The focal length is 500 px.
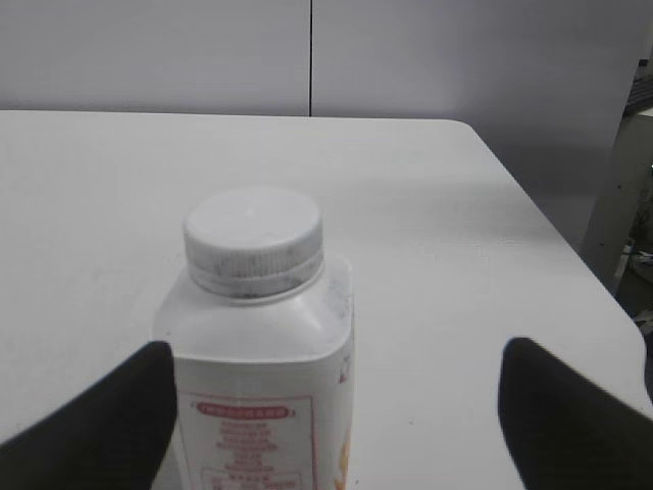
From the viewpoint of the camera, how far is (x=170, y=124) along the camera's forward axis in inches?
25.46

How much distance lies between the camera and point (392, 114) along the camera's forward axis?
28.18 inches

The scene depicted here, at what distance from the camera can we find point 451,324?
0.34 meters

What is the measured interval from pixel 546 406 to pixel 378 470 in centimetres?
16.3

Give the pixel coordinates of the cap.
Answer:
[253,241]

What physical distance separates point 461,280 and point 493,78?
411 mm

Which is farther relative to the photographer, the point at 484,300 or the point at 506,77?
the point at 506,77

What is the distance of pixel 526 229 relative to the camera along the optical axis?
1.512 ft

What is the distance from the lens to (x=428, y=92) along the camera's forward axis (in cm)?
69.9

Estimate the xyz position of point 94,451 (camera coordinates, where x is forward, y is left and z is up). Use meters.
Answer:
(0.082, 0.038, -0.036)

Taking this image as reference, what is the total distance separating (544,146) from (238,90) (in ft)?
1.48

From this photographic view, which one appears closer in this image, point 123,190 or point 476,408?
point 476,408

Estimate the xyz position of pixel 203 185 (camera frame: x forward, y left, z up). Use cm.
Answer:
(50.3, 12.7, 4.6)

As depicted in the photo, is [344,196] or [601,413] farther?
[344,196]

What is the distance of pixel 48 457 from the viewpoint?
0.240ft

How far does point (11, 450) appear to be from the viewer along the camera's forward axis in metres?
0.07

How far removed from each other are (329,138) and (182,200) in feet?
0.74

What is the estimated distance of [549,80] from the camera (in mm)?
692
